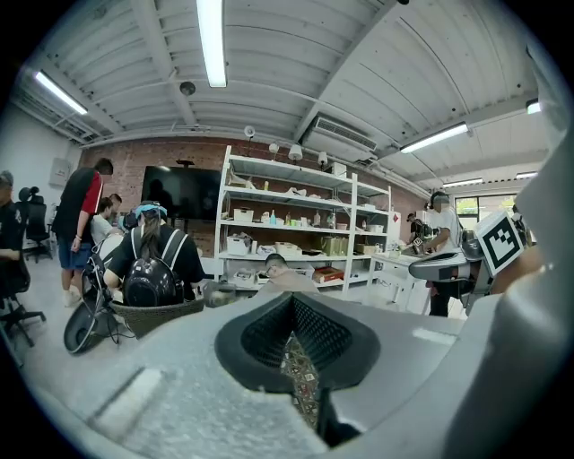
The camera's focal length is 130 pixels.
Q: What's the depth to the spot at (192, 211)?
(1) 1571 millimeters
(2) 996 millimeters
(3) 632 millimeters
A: 1
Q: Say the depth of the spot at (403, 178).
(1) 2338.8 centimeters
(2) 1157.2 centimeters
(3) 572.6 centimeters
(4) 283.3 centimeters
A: 4
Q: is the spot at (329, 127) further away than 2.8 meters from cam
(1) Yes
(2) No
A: 2
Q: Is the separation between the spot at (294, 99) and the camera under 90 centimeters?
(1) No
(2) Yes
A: 1
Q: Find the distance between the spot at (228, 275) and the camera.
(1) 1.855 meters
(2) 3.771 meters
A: 1
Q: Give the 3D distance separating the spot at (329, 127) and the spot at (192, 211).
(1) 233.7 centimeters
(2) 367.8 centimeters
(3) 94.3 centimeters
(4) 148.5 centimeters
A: 1
